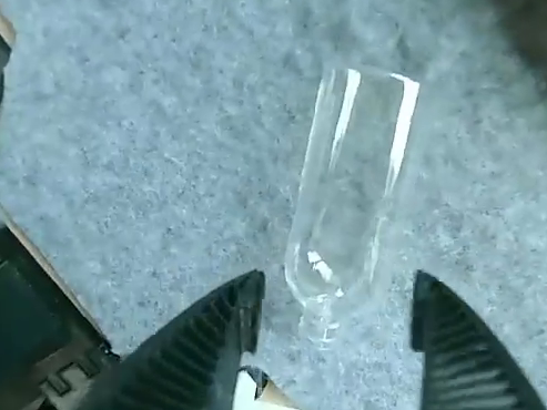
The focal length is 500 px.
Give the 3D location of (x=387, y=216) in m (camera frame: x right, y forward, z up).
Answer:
(0.049, 0.210, -0.005)

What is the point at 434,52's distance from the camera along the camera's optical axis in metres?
0.190

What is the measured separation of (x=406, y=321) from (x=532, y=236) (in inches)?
2.58

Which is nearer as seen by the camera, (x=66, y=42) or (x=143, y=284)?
(x=66, y=42)

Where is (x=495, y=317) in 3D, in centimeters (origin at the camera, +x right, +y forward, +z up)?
(9.9, 21.9, -5.0)

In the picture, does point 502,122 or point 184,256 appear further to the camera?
point 184,256

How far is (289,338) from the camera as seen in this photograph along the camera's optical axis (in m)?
0.226

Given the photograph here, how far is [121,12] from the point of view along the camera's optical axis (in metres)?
0.194

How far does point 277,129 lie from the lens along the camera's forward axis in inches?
7.97

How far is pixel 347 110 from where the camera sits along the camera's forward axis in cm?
19.8

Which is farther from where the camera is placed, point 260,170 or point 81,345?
point 81,345

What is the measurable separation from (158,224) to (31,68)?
78mm

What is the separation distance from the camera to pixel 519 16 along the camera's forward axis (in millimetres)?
185

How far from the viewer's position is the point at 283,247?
21.6 centimetres

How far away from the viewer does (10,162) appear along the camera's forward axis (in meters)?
0.213

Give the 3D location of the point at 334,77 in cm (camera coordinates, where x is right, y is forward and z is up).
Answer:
(2.4, 19.5, 5.1)

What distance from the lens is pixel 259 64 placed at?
7.72 inches

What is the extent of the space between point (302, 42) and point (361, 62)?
0.024m

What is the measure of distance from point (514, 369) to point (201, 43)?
158 mm

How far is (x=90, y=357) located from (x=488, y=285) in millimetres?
180

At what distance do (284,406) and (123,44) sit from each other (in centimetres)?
17.1
